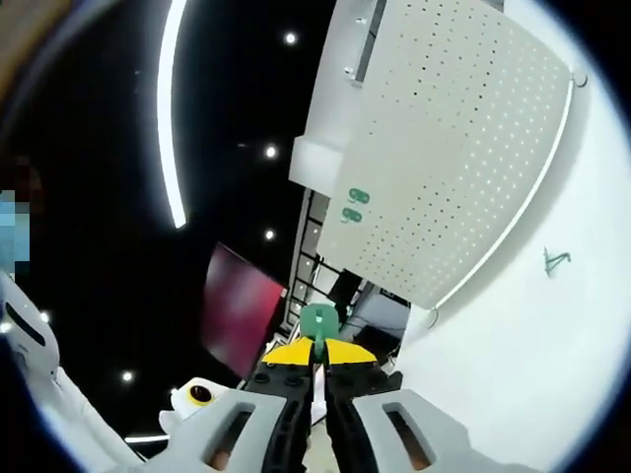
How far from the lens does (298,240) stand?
4.826m

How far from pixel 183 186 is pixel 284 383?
2.713 meters

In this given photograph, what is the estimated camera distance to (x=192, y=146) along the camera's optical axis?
6.283 ft

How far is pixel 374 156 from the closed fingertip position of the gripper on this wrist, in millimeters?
326

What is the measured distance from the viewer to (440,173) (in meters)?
0.310

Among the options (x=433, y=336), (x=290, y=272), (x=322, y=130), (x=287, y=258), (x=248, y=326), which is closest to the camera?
(x=433, y=336)

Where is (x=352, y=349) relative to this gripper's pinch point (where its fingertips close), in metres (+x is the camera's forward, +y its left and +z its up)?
(-0.034, -0.005, 0.003)

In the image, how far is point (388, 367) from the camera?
86.83 inches

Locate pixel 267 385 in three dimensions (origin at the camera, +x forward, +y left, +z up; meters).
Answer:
(0.062, 0.019, -0.052)

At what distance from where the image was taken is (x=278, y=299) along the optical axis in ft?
2.254

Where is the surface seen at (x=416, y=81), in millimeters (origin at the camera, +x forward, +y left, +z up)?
(233, -158, 264)

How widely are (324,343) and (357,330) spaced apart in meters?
2.789

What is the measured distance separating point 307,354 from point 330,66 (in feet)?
10.382

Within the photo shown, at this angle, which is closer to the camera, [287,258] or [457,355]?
[457,355]

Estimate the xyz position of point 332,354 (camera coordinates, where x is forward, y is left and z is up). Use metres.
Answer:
(0.091, -0.007, -0.054)

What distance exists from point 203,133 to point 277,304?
2.304 m

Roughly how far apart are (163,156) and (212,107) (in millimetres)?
1152

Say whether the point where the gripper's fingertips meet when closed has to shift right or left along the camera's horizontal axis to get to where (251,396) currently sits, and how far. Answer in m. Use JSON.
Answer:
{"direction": "left", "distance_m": 0.034}

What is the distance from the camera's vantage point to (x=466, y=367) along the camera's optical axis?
23.4 centimetres

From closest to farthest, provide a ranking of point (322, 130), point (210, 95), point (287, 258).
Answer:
point (210, 95) < point (322, 130) < point (287, 258)

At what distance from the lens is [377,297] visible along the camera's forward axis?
88.37 inches

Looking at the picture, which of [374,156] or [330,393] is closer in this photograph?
[330,393]

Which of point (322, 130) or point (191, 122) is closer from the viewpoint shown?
point (191, 122)

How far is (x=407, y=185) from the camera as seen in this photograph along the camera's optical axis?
0.355 metres

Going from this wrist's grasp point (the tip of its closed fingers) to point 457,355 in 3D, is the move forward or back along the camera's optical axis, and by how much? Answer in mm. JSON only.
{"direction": "forward", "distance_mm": 153}

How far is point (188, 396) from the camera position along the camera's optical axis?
12.6 centimetres

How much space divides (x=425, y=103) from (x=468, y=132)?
0.086 metres
